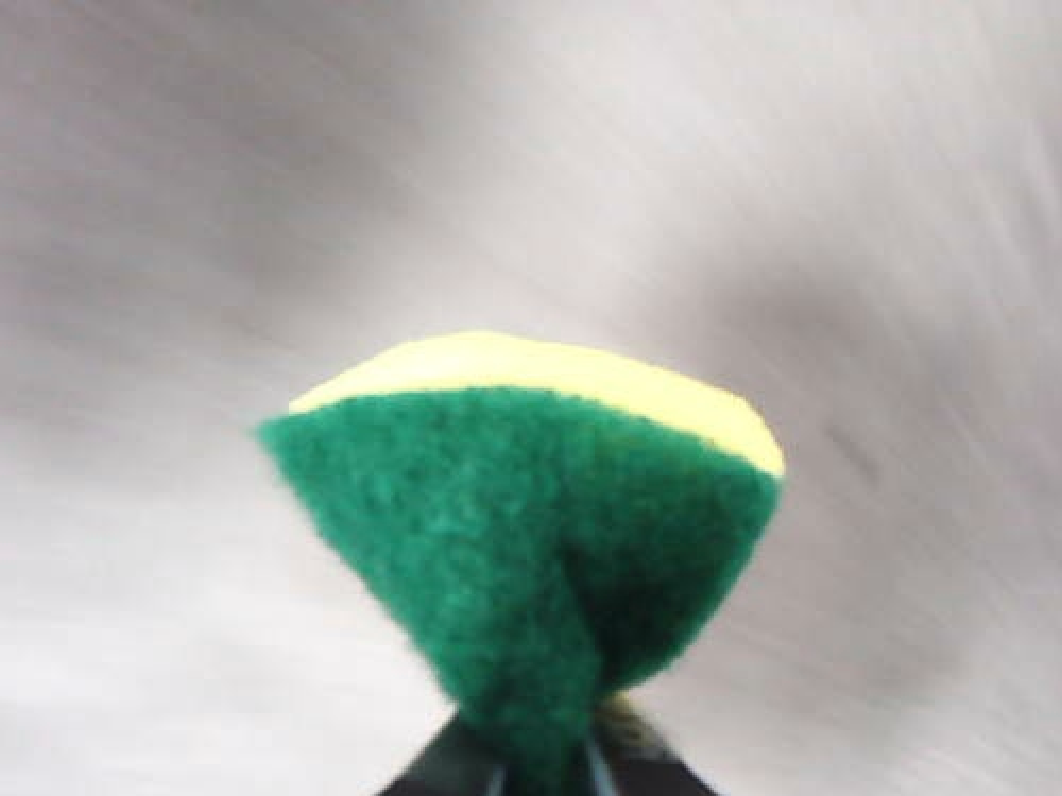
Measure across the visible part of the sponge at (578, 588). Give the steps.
Physical size ≈ 4.5 cm
Endpoints: (433, 665), (781, 483)
Size in the image = √((781 - 433)² + (665 - 483)²) = 393 px
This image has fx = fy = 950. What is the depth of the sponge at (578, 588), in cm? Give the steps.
Depth = focal length · physical size / size in the image = 950 · 4.5 / 393 = 10.9 cm
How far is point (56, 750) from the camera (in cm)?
23.9
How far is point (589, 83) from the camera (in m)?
0.19
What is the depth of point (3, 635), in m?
0.24
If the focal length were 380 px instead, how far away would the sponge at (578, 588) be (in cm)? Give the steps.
Depth = focal length · physical size / size in the image = 380 · 4.5 / 393 = 4.4 cm
